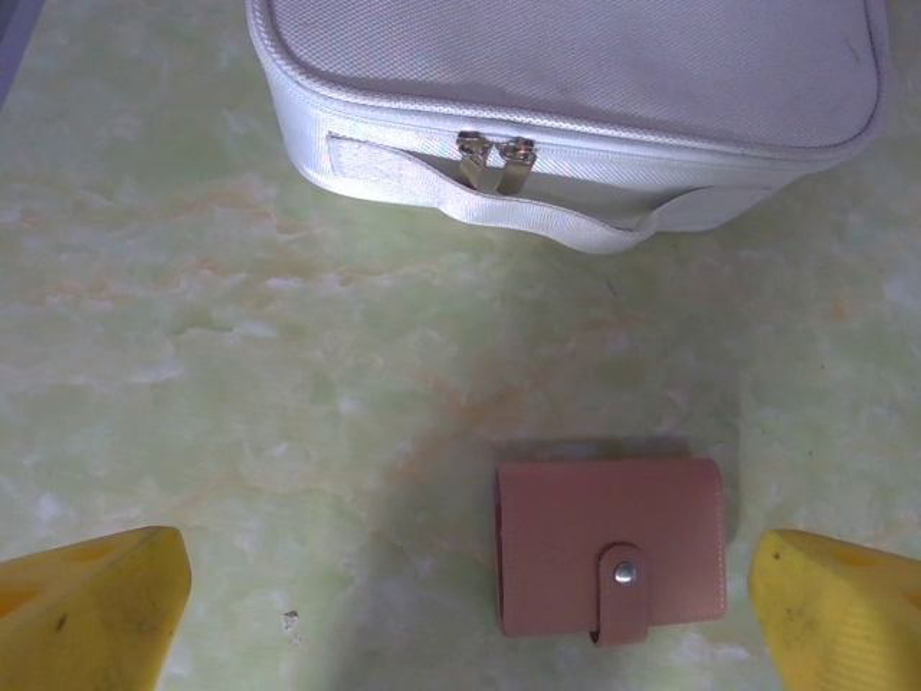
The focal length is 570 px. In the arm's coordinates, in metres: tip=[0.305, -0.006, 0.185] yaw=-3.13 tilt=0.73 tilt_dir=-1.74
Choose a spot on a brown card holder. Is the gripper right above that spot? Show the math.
Brown card holder: pixel (612, 546)
Going straight down, the gripper lands at: (408, 485)
Gap right in the picture ~ 0.088 m
Gap up in the picture ~ -0.024 m
Picture right, in the arm's axes = (cos(yaw), sin(yaw)) = (cos(-3.13), sin(-3.13)) = (-1.000, -0.012)
Picture up, in the arm's axes = (-sin(yaw), cos(yaw)) = (0.012, -1.000)
Move = gap right * picture right + gap up * picture up = 0.088 * (-1.000, -0.012) + (-0.024) * (0.012, -1.000) = (-0.088, 0.023) m
New position = tip + move = (0.305, -0.006) + (-0.088, 0.023) = (0.217, 0.017) m
Length of the move = sqrt((-0.088)**2 + 0.023**2) = 0.091 m
Lined up (within 0.02 m)? 0.091 >= 0.02, so no
